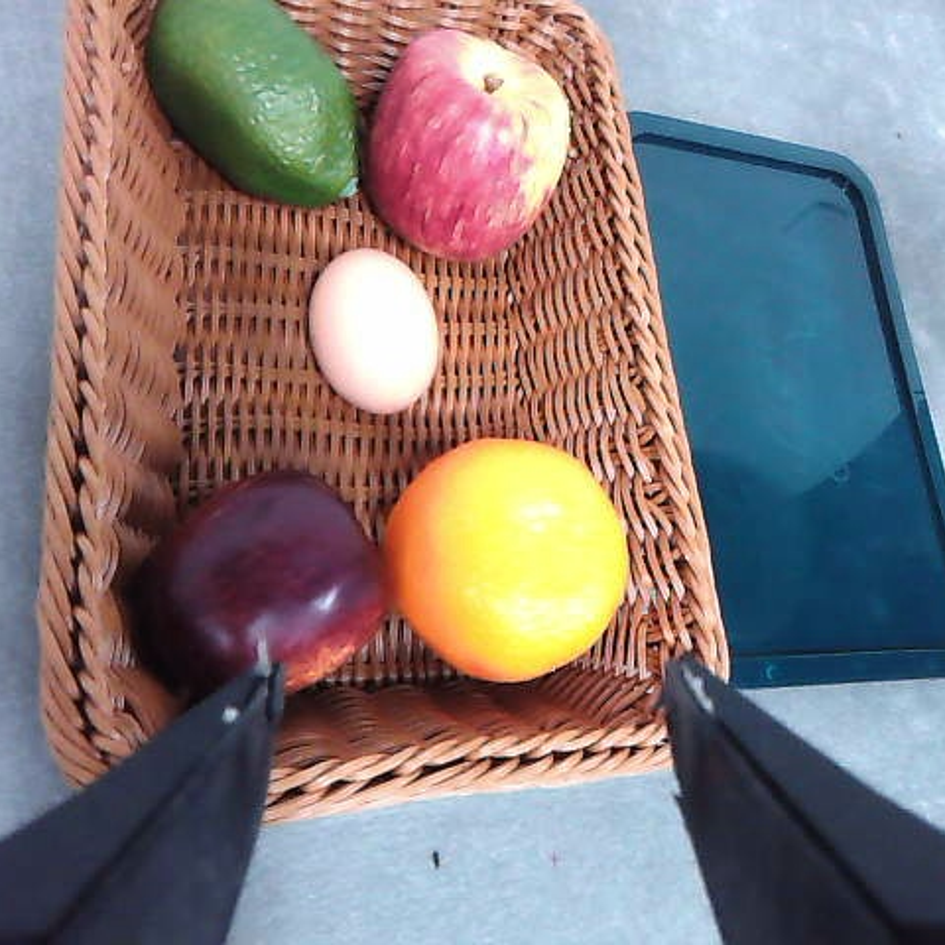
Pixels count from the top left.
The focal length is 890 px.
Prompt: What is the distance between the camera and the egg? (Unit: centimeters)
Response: ~29.6 cm

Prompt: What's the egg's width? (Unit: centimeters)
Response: ~4.3 cm

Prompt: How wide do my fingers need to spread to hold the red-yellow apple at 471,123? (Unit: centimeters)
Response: ~6.7 cm

